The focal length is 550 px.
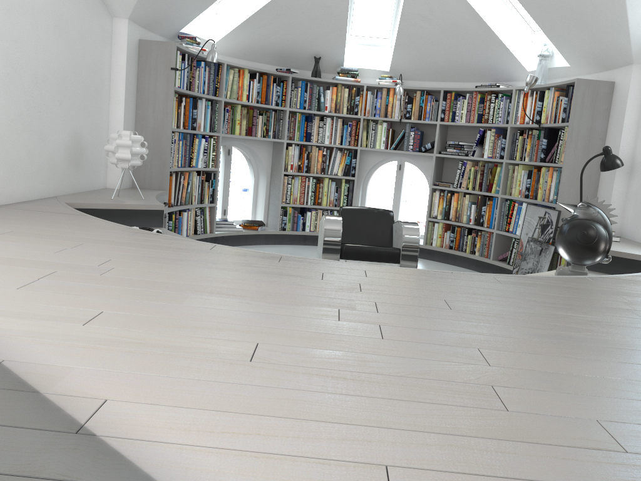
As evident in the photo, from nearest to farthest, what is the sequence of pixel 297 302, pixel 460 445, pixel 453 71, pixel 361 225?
pixel 460 445
pixel 297 302
pixel 361 225
pixel 453 71

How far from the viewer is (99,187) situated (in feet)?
15.8

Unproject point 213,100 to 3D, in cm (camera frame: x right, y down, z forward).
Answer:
(-117, -135, 607)

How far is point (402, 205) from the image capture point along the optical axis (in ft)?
103

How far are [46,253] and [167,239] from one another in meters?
0.65

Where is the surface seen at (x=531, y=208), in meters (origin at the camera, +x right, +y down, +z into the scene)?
(2.11, -0.15, 5.54)

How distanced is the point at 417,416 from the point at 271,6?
5436 millimetres

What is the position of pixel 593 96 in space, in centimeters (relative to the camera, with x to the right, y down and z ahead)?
(246, -115, 501)

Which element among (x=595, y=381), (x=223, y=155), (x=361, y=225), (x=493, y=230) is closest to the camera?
(x=595, y=381)

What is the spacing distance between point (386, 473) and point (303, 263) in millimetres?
1639

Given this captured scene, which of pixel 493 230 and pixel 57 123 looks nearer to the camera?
pixel 57 123

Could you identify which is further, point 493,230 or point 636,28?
point 493,230

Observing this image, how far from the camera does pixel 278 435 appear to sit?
3.32 ft

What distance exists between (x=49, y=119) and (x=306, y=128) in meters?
3.44

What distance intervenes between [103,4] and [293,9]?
210 centimetres

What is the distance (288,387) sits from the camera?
3.99 feet

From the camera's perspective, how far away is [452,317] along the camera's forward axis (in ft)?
6.18

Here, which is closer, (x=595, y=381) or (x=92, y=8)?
(x=595, y=381)

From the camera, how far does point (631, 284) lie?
2768mm

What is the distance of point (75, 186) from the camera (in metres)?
4.38

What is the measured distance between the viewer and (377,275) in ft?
7.97

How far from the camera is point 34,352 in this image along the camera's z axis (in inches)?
50.4

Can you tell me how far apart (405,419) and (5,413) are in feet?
2.47
